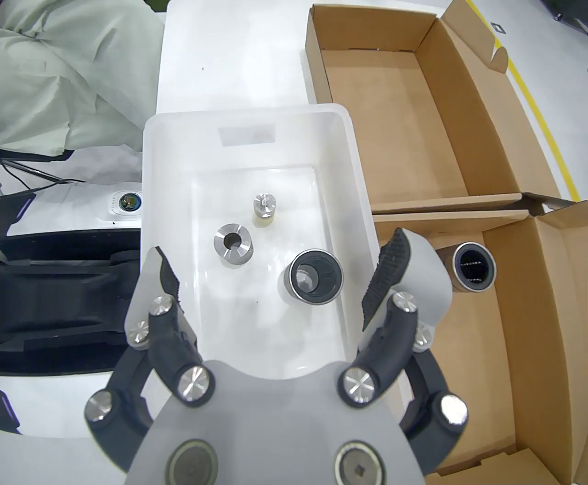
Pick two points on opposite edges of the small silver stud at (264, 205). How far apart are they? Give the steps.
Real size: about 3.0 cm
Opposite edges: (264, 193), (264, 219)
Size in pixels = 219 - 193 = 26 px
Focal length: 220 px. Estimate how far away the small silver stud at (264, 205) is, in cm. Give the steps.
Distance = focal length * real size / size in pixels = 220 * 3.0 / 26 = 25.4 cm
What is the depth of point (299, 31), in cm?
37.3
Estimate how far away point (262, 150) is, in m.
0.267
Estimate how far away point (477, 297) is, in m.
0.277
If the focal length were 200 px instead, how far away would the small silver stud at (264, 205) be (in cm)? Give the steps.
Distance = focal length * real size / size in pixels = 200 * 3.0 / 26 = 23.1 cm
